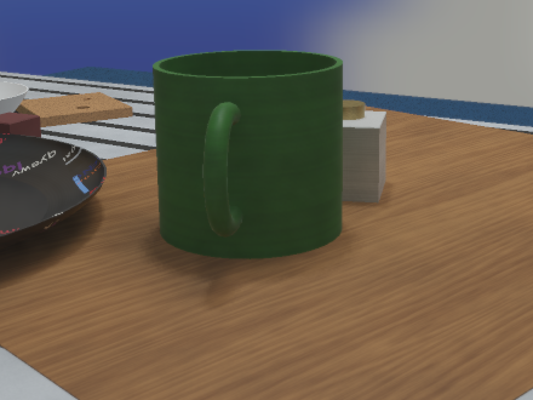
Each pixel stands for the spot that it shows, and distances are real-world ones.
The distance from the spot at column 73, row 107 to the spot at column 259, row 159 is 37 cm.
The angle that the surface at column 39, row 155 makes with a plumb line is 59°.
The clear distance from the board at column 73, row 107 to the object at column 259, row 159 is 25 cm.
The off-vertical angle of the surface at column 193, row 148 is 0°.
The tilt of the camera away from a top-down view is 73°.
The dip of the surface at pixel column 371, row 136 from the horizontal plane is 90°.
